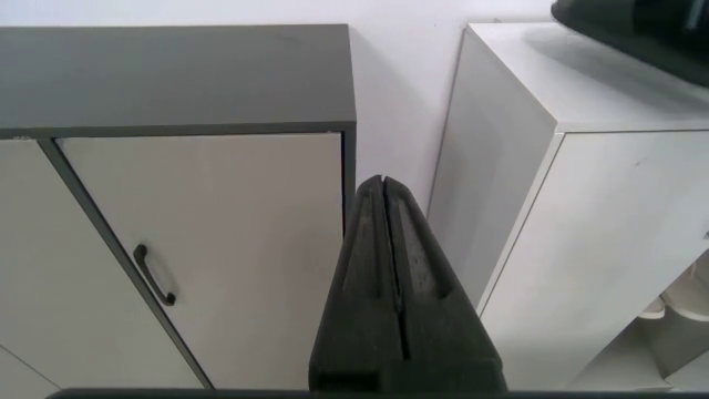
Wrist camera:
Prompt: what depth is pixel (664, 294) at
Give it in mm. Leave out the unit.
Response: 671

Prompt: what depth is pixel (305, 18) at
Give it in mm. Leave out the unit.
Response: 514

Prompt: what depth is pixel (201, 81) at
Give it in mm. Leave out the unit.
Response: 403

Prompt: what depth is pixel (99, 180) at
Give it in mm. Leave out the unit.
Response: 356

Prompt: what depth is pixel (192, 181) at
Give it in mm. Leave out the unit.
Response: 360

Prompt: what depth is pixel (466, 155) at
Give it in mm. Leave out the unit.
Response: 533

